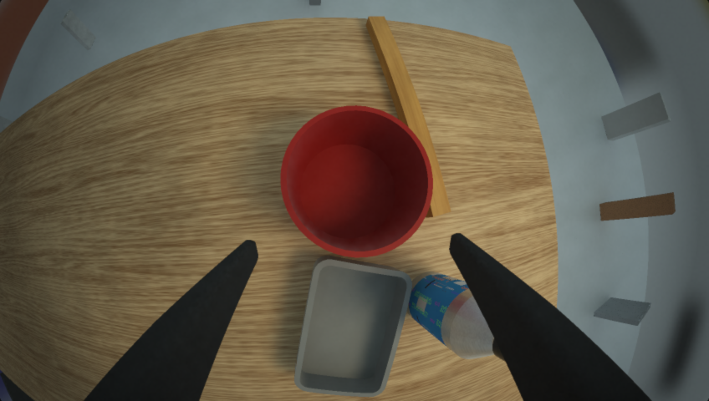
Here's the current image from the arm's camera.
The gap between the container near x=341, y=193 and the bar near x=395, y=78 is 2.1 centimetres.
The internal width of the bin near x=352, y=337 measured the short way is 8.7 centimetres.
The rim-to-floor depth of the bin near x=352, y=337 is 3.1 centimetres.
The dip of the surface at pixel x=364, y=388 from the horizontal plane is 90 deg.
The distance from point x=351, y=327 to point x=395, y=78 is 29.3 centimetres.
